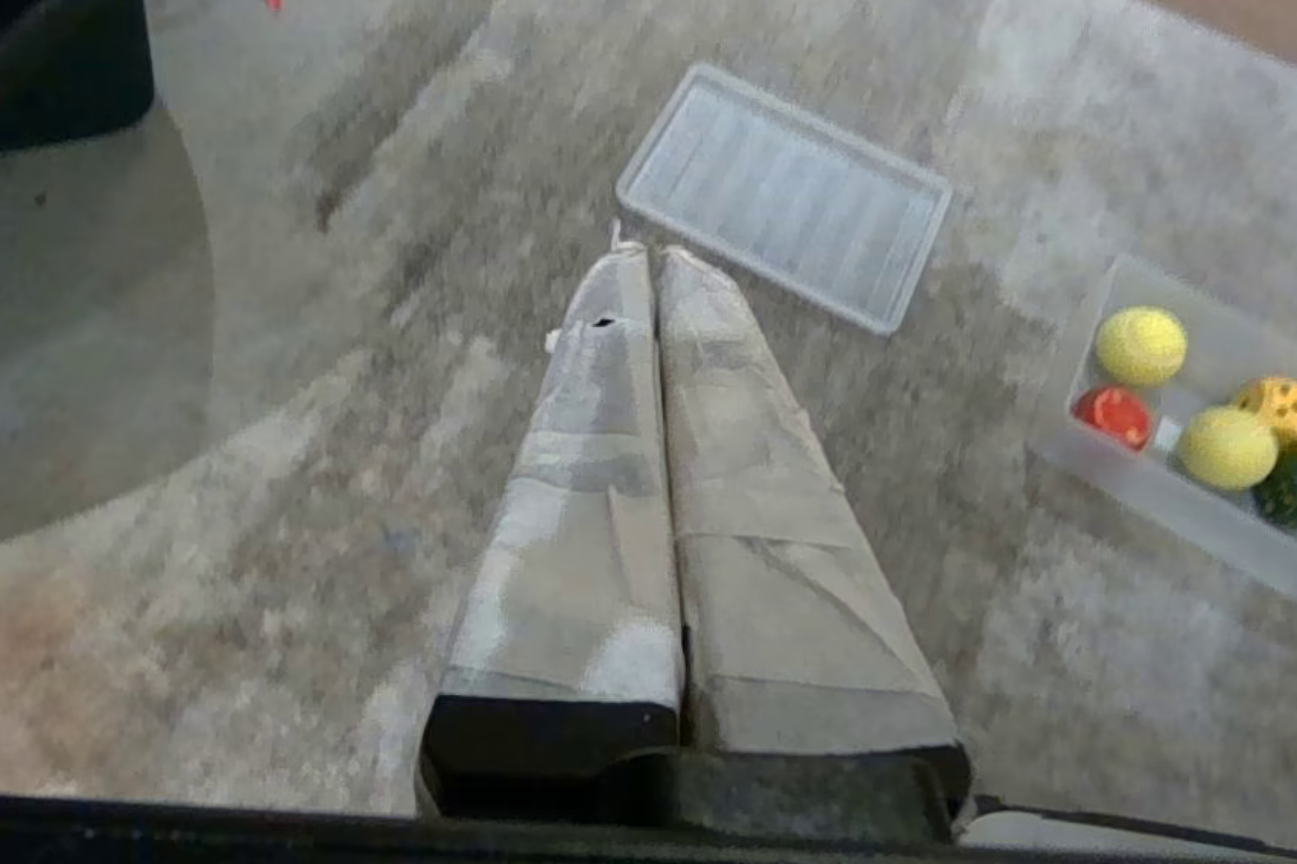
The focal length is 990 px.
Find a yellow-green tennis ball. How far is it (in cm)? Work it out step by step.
Location: (1141, 336)
Opposite edges: (1134, 386), (1147, 308)
Size in the image = sqrt((1147 - 1134)^2 + (386 - 308)^2) = 79 px
Physical size: about 6.6 cm
Depth = focal length * physical size / size in the image = 990 * 6.6 / 79 = 82.7 cm
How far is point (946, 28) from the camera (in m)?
1.025
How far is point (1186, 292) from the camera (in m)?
0.826
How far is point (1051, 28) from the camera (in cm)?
104.4
